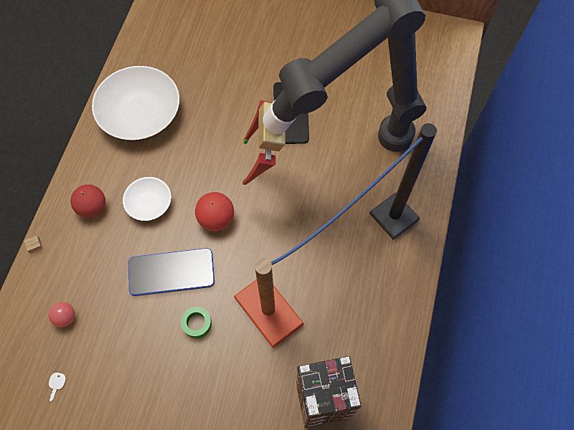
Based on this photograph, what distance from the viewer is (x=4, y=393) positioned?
40.78 inches

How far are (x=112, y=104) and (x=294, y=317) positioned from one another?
56.5 cm

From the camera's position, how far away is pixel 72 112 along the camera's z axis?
2.269m

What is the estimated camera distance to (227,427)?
1014mm

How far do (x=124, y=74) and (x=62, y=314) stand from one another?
49.3cm

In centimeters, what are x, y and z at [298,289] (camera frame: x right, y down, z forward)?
(2.0, 13.2, 110.5)

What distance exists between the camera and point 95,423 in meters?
1.017

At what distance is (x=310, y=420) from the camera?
888 millimetres

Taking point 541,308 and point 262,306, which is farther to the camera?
point 262,306

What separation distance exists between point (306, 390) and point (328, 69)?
44.0 cm

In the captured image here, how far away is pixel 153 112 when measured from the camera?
4.085 ft

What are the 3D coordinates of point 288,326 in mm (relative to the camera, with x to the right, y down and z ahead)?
(3, 191, 1064)

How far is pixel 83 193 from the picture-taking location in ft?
3.665

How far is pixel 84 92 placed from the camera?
230.4 centimetres

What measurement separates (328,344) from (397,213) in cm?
26.3

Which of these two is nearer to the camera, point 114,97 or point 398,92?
point 398,92

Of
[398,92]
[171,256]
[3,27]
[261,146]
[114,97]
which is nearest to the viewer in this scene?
[261,146]
